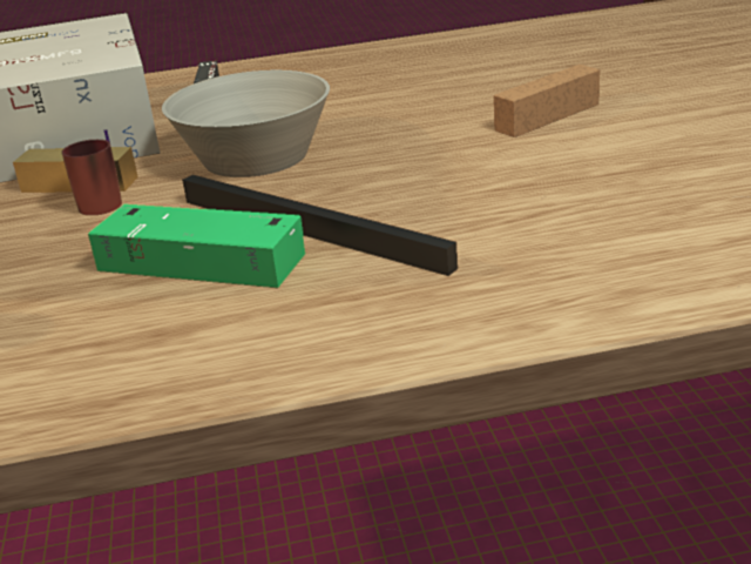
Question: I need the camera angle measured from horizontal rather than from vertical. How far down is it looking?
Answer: 29 deg

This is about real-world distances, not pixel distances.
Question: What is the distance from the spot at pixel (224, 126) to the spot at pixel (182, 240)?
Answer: 0.125 meters

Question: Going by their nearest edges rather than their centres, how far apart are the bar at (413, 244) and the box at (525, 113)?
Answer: 0.182 meters

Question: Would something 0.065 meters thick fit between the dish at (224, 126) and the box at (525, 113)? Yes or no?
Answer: yes

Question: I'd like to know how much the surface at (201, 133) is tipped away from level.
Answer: 65 deg

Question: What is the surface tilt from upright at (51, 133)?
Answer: 0 deg

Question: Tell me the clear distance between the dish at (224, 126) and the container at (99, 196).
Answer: 0.044 meters

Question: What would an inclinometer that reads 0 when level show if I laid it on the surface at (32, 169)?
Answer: 90 deg

